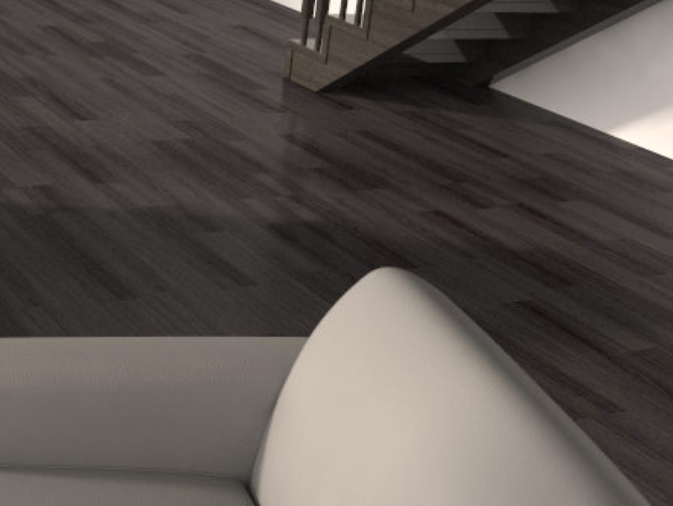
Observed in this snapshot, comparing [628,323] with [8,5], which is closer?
[628,323]

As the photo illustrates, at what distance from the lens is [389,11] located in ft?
17.9

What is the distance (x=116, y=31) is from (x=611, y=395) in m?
3.98

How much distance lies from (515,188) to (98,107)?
64.6 inches

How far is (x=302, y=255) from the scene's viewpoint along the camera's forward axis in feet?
13.1

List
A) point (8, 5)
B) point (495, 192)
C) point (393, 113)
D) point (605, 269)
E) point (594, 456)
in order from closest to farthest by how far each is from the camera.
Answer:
point (594, 456) < point (605, 269) < point (495, 192) < point (393, 113) < point (8, 5)

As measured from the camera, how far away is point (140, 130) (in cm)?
502

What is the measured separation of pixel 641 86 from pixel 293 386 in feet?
13.5

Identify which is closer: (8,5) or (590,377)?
(590,377)

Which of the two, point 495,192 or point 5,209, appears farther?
point 495,192

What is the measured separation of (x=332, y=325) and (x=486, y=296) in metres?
2.02

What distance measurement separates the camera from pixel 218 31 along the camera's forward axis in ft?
22.9

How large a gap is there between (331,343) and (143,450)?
0.32m

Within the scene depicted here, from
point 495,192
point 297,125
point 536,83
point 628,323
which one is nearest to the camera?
point 628,323

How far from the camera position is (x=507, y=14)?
5.98 m

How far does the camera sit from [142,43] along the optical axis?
6.46 meters

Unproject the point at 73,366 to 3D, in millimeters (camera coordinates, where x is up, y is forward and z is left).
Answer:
(-160, 1897, 369)

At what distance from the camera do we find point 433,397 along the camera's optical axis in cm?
165

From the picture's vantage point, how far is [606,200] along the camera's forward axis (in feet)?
16.3

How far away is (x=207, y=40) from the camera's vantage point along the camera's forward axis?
6717 mm

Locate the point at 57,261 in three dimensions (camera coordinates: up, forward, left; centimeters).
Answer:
(-3, 369, 77)

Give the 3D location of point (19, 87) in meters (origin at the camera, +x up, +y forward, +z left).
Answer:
(0.67, 5.38, 1.29)

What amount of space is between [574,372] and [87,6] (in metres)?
4.46
